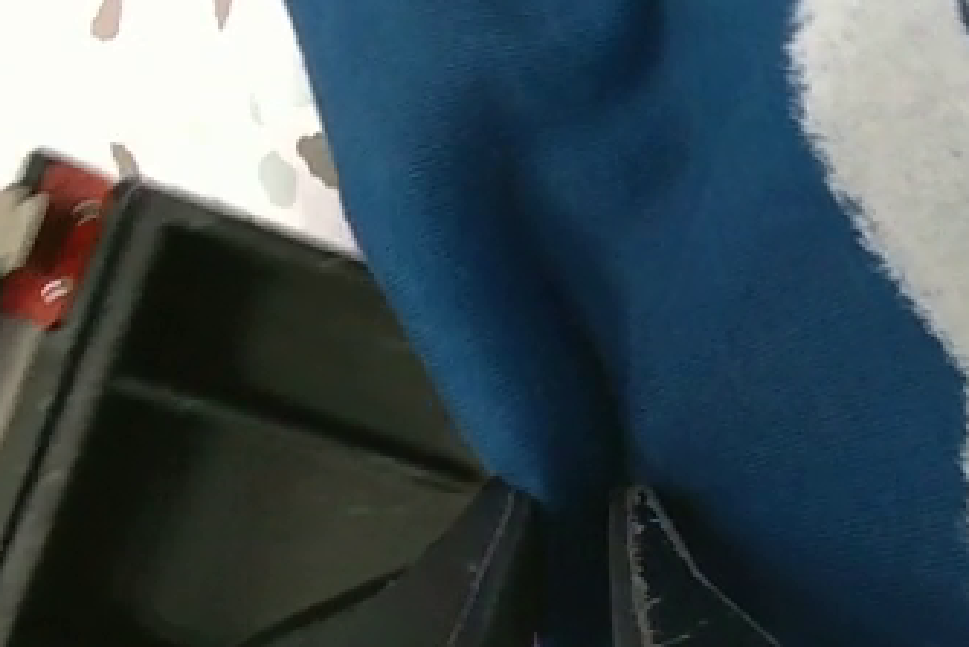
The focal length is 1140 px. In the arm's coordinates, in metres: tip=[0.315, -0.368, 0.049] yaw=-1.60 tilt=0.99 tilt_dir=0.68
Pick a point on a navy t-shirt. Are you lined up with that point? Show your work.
Navy t-shirt: at (929, 73)
Where the gripper would land if lowered straight down: (574, 503)
Offset right in the image ≈ 0.036 m
Offset up in the image ≈ 0.055 m
Image right, in the arm's axes = (cos(yaw), sin(yaw)) = (cos(-1.60), sin(-1.60)) = (-0.029, -1.000)
Image up, in the arm's axes = (-sin(yaw), cos(yaw)) = (1.000, -0.029)
Move = offset right · image right + offset up · image up = 0.036 · (-0.029, -1.000) + 0.055 · (1.000, -0.029) = (0.054, -0.038) m
Target = tip + move = (0.315, -0.368) + (0.054, -0.038) = (0.369, -0.406) m
Distance to move = √(0.054² + (-0.038)²) = 0.066 m
Lined up (within 0.02 m)? 0.066 ≥ 0.02, so no
